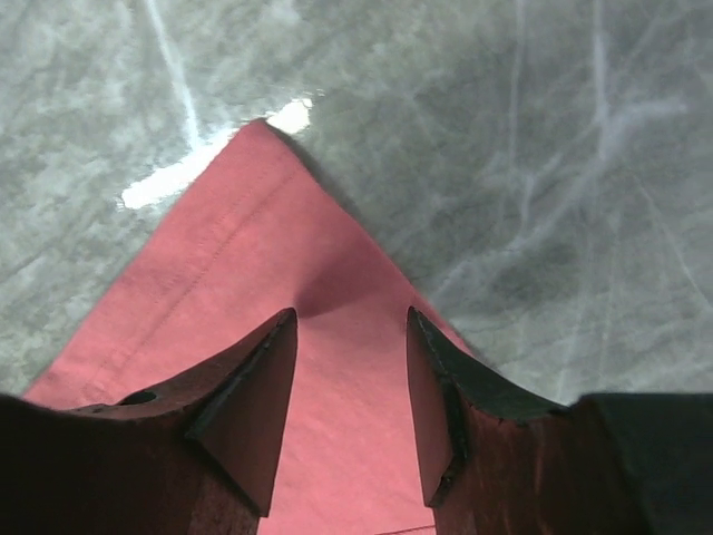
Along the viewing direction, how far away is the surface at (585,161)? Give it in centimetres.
About 12.5 centimeters from the camera.
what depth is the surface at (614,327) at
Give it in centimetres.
Estimated at 14.8 centimeters.
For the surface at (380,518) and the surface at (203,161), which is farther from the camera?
The surface at (380,518) is the farther one.
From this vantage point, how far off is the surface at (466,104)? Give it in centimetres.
The camera is 12.1 centimeters from the surface at (466,104).
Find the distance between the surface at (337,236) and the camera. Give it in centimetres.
It's about 14.0 centimeters away.
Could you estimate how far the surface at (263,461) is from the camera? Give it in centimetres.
Around 10.4 centimeters.
